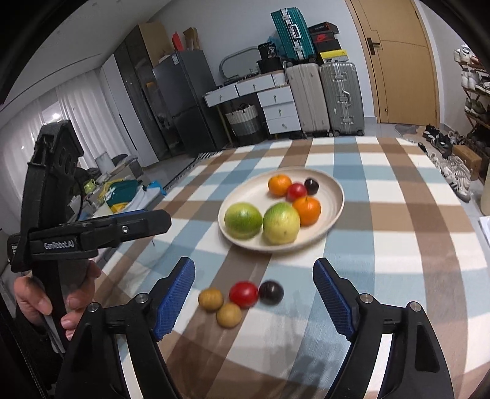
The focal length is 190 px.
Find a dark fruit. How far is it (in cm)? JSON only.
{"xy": [271, 292], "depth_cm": 17.7}
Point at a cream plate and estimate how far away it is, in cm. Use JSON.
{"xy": [245, 196], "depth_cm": 35.1}
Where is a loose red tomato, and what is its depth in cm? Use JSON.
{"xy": [243, 294], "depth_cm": 18.0}
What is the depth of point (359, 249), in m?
0.203
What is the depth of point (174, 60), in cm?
147.7
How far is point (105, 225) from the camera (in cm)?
9.5
